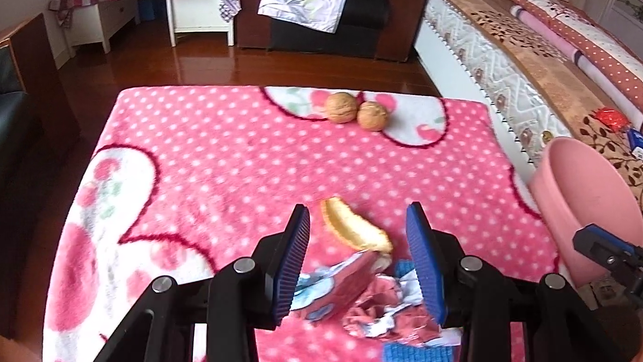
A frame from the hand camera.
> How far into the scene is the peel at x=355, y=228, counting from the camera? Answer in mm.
Maybe 237 millimeters.
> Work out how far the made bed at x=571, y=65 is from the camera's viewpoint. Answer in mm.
It's 718 millimeters away.
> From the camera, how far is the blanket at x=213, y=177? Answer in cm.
The depth is 24.9 centimeters.
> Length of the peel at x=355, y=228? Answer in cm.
Around 6.9 centimeters long.
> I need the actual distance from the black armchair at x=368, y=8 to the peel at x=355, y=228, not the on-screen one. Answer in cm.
Looks like 124.5 centimeters.
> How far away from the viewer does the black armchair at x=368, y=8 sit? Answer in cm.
126.6 centimeters from the camera.
